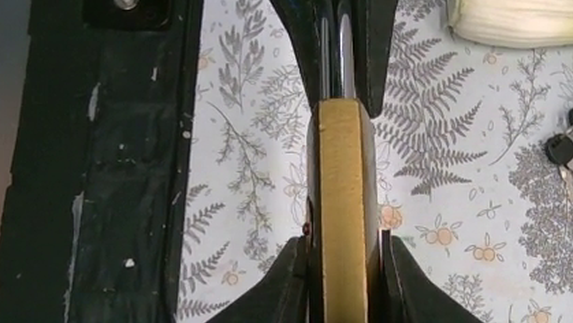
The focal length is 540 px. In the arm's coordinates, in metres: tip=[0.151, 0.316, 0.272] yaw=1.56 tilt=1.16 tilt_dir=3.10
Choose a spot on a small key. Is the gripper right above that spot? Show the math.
Small key: pixel (560, 145)
Spot straight below the gripper: (349, 247)
Gap right in the picture ≈ 0.182 m
Gap up in the picture ≈ 0.122 m
Picture right, in the arm's axes = (cos(yaw), sin(yaw)) = (cos(1.56), sin(1.56)) = (0.011, 1.000)
Picture up, in the arm's axes = (-sin(yaw), cos(yaw)) = (-1.000, 0.011)
Move = gap right × picture right + gap up × picture up = 0.182 × (0.011, 1.000) + 0.122 × (-1.000, 0.011) = (-0.120, 0.183) m
New position = tip + move = (0.151, 0.316) + (-0.120, 0.183) = (0.031, 0.499) m
Length of the move = √((-0.120)² + 0.183²) = 0.219 m
Lined up (within 0.02 m)? 0.219 ≥ 0.02, so no
